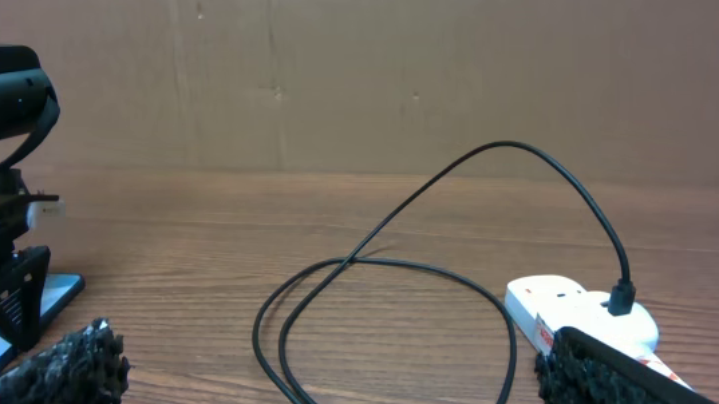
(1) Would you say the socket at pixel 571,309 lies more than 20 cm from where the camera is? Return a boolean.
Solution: True
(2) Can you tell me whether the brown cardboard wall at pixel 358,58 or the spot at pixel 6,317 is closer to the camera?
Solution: The spot at pixel 6,317.
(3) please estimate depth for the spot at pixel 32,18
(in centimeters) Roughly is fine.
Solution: 59 cm.
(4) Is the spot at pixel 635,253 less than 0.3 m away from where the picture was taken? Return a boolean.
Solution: False
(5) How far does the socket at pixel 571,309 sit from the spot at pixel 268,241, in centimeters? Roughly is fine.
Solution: 30 cm.
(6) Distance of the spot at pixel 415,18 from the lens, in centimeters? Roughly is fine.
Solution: 54 cm.
